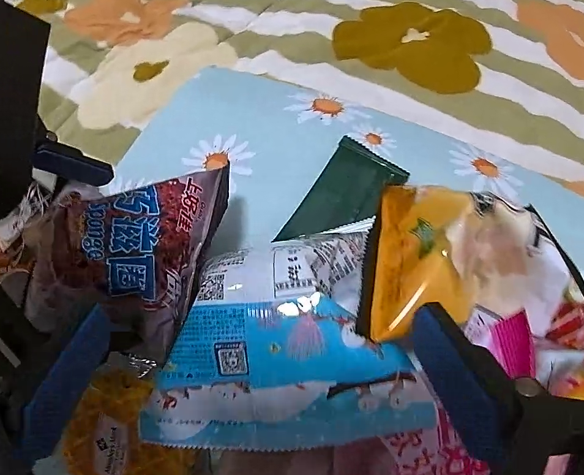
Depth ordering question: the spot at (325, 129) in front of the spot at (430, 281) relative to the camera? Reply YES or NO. NO
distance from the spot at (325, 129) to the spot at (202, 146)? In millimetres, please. 87
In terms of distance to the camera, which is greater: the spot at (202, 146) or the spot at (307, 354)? spot at (202, 146)
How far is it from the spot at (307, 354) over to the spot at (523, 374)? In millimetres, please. 82
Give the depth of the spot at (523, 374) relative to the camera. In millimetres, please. 113
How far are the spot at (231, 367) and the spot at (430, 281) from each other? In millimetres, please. 78
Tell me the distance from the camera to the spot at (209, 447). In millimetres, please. 124
